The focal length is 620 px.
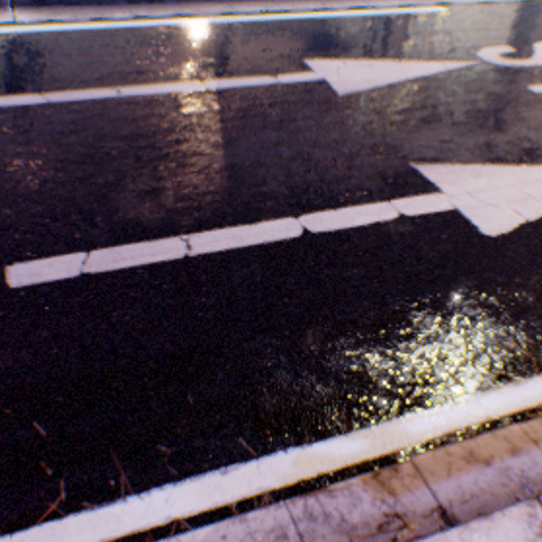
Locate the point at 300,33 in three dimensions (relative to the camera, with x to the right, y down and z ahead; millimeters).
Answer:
(303, -2422, 6353)

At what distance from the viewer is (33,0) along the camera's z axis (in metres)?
6.28

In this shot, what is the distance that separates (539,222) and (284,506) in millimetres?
2597

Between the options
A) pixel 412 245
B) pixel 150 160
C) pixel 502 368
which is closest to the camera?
pixel 502 368

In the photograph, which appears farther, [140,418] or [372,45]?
[372,45]

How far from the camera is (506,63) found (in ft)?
20.0

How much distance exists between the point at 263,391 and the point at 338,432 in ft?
1.24

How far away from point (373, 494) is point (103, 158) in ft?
9.38

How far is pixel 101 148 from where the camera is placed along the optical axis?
168 inches

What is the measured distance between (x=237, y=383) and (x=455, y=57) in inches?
186

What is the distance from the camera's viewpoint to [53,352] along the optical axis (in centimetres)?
283

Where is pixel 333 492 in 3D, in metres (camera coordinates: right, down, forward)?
(0.24, 0.84, 2.35)

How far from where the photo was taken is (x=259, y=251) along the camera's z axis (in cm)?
350

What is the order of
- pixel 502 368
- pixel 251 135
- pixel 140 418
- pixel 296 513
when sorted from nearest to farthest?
pixel 296 513 → pixel 140 418 → pixel 502 368 → pixel 251 135

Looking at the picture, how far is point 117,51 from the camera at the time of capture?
5653 mm

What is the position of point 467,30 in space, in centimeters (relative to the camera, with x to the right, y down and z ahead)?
(217, -266, 683)

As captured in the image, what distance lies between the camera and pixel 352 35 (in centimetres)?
642

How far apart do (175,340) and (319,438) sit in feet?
2.72

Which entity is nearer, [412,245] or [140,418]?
[140,418]

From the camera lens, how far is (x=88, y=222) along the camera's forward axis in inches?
142

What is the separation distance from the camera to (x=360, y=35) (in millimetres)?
6435

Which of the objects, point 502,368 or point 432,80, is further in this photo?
point 432,80

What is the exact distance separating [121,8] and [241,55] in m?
1.65
